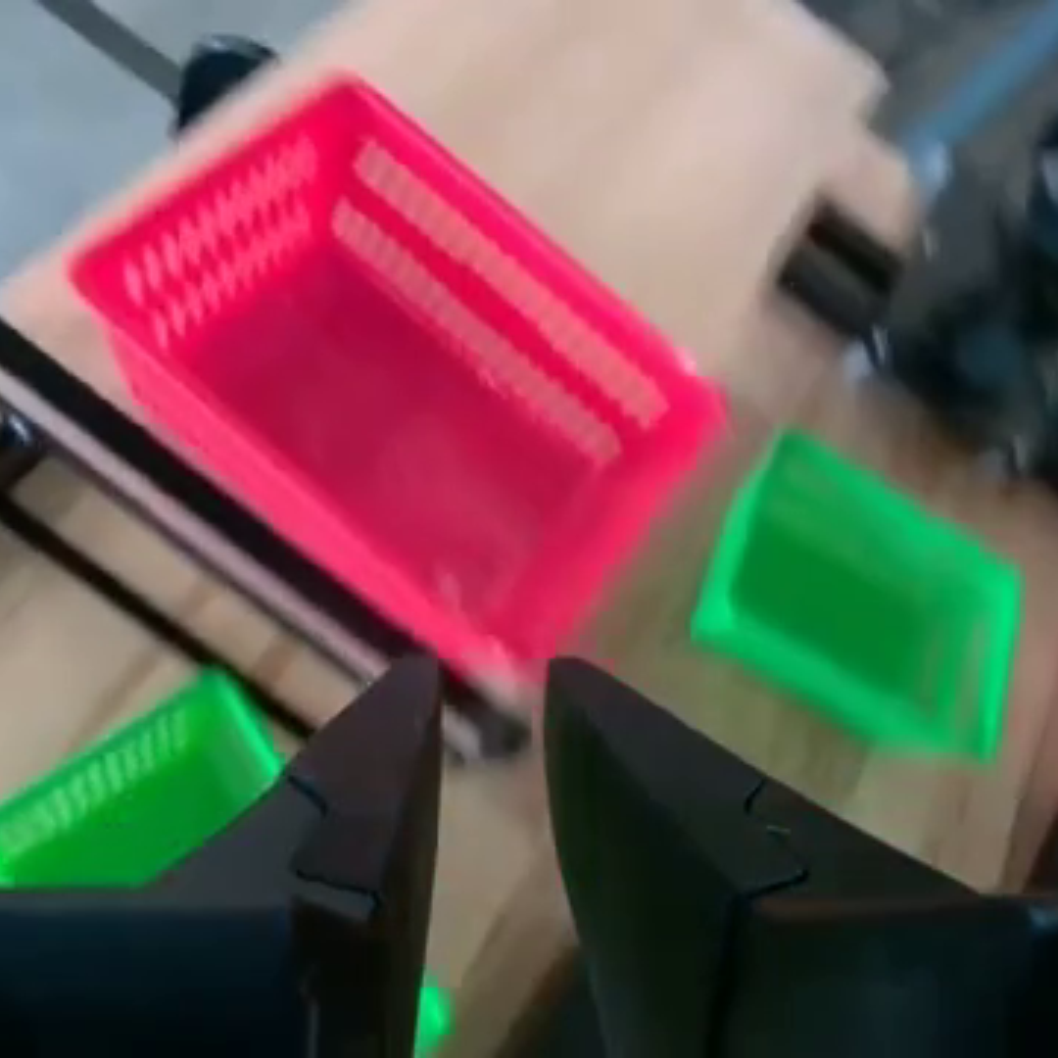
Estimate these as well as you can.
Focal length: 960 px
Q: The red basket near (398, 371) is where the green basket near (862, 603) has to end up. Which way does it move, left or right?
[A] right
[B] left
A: [B] left
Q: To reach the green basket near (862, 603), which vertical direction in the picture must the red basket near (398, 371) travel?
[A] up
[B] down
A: [B] down
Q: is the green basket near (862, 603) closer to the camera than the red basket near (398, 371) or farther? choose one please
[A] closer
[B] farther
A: [B] farther
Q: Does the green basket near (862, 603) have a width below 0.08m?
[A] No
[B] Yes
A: [A] No
